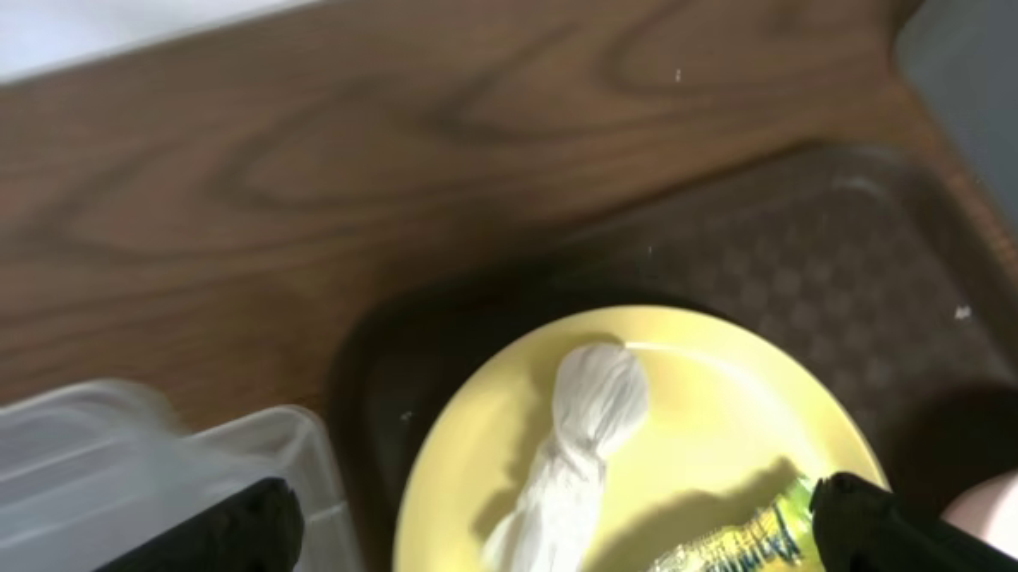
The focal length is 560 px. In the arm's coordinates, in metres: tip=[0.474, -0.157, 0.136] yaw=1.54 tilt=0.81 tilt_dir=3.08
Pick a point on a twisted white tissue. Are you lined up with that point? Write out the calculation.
Twisted white tissue: pixel (574, 449)
Spot straight below the gripper: (537, 510)
Offset right in the picture: about 0.012 m
Offset up in the picture: about 0.020 m
Picture right, in the arm's axes = (cos(yaw), sin(yaw)) = (cos(1.54), sin(1.54)) = (0.031, 1.000)
Picture up, in the arm's axes = (-sin(yaw), cos(yaw)) = (-1.000, 0.031)
Move = offset right * picture right + offset up * picture up = 0.012 * (0.031, 1.000) + 0.020 * (-1.000, 0.031) = (-0.020, 0.013) m
New position = tip + move = (0.474, -0.157) + (-0.020, 0.013) = (0.454, -0.144) m
Distance to move = sqrt((-0.020)^2 + 0.013^2) = 0.024 m
Lined up (within 0.02 m)? 0.024 >= 0.02, so no
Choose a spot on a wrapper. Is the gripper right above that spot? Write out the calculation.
Wrapper: pixel (737, 566)
Spot straight below the gripper: (537, 510)
Offset right in the picture: about 0.077 m
Offset up in the picture: about -0.020 m
Picture right, in the arm's axes = (cos(yaw), sin(yaw)) = (cos(1.54), sin(1.54)) = (0.031, 1.000)
Picture up, in the arm's axes = (-sin(yaw), cos(yaw)) = (-1.000, 0.031)
Move = offset right * picture right + offset up * picture up = 0.077 * (0.031, 1.000) + (-0.020) * (-1.000, 0.031) = (0.022, 0.076) m
New position = tip + move = (0.474, -0.157) + (0.022, 0.076) = (0.496, -0.081) m
Distance to move = sqrt(0.022^2 + 0.076^2) = 0.079 m
Lined up (within 0.02 m)? 0.079 >= 0.02, so no
